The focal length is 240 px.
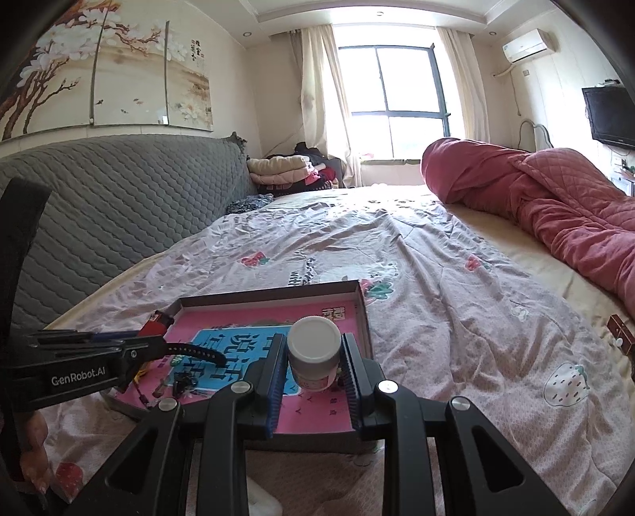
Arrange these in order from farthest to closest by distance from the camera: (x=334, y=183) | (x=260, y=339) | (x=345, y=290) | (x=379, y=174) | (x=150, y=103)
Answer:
(x=379, y=174), (x=334, y=183), (x=150, y=103), (x=345, y=290), (x=260, y=339)

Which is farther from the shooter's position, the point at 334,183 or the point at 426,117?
the point at 426,117

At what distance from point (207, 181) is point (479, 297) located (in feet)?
4.617

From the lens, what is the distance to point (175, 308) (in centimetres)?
35.8

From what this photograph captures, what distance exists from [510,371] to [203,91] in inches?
90.81

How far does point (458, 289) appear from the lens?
0.325m

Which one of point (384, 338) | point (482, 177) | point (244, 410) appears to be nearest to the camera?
point (244, 410)

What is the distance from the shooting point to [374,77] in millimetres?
2554

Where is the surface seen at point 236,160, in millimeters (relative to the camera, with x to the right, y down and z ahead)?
(-585, -867, 1595)

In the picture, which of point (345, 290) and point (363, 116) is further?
point (363, 116)

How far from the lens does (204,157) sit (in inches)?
48.71

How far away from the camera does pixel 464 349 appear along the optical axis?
0.717ft

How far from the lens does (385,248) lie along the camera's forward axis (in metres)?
0.527

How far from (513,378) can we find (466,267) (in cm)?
25.2

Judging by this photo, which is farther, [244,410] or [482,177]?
[482,177]

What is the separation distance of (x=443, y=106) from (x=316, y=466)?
4038mm

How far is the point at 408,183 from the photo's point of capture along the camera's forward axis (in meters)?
2.614

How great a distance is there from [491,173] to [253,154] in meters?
2.419

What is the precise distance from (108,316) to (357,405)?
0.542 metres

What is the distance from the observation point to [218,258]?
625 mm

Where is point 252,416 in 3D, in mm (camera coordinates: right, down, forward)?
(-20, 43, 65)

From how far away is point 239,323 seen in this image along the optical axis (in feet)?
1.088

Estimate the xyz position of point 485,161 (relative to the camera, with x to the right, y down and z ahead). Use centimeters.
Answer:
(61.8, -42.3, 64.9)
